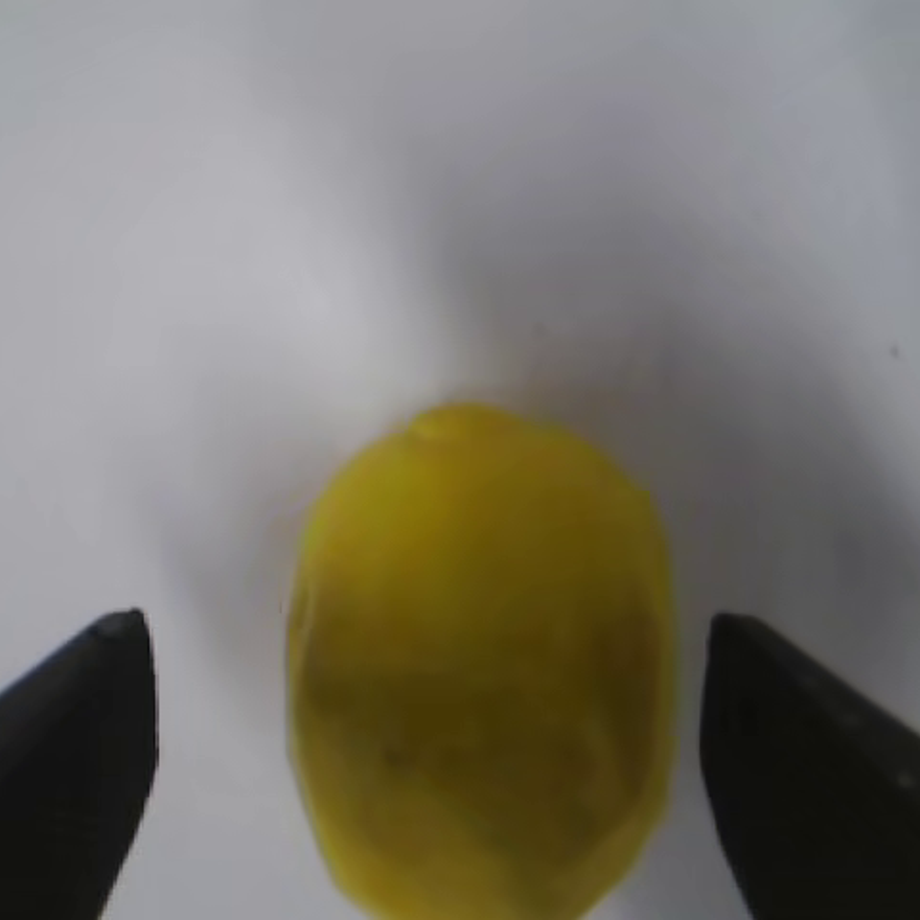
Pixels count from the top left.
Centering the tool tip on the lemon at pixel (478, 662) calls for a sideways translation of 0.6 cm to the right.
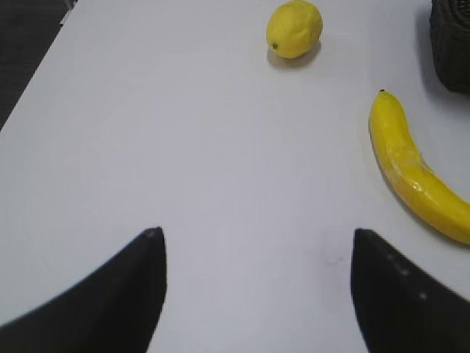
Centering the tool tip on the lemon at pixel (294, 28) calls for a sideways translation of 4.5 cm to the right.
